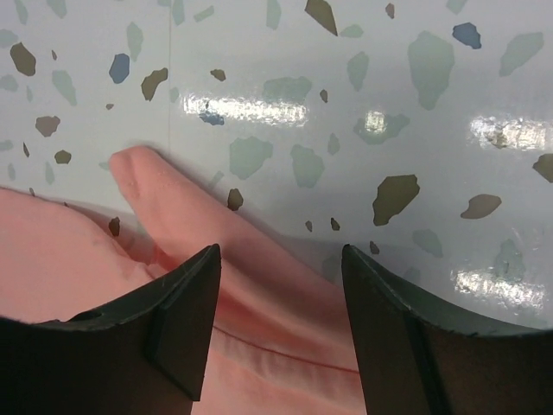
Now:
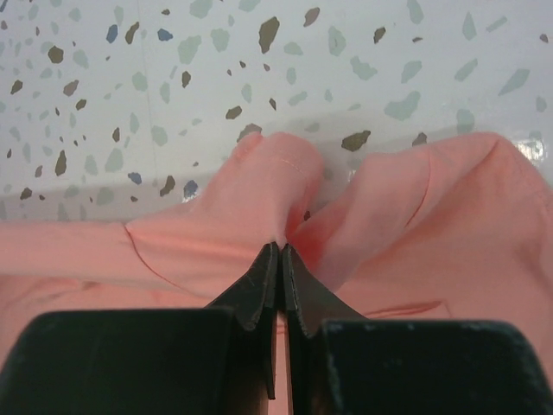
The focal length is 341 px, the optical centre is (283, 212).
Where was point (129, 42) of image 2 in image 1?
[147, 97]
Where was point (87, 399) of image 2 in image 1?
on the gripper
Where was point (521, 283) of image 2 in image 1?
out of view
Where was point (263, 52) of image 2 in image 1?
[376, 223]
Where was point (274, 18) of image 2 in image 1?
[412, 178]
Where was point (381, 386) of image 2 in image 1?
on the gripper
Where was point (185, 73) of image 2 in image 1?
[235, 193]
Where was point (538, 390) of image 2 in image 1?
on the gripper
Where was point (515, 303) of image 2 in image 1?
out of view
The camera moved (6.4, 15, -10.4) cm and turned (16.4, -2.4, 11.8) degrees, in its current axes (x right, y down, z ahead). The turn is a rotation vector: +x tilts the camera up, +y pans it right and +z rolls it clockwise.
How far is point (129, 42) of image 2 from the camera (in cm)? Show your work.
In image 1: (147, 97)
Lens distortion: small
Corrected for the turn = (147, 97) rotated by (-16.4, 2.4, -11.8) degrees = (159, 226)
Disparity in y = 226 - 42 = 184 px
Pixels from centre = 226 - 212 = 14 px
Depth = (focal length · move down - pixels from centre · move ahead) / disparity = (341 · 15 - 14 · (-10.4)) / 184 = (5115 - (-145.6)) / 184 = 5260.6 / 184 = 28.6 cm
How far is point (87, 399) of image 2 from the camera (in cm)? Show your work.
In image 1: it moves with the camera, so can't triangulate
Estimated depth ≈ 2.9 cm
